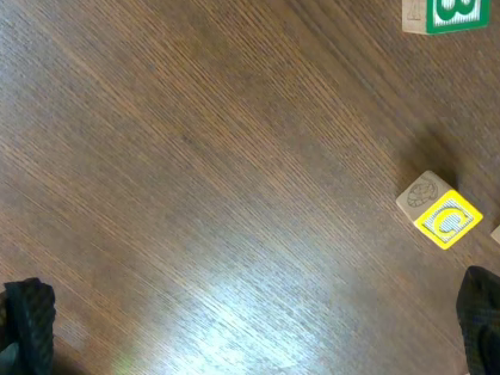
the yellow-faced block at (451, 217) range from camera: 22 centimeters
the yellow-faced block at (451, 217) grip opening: 3 centimeters
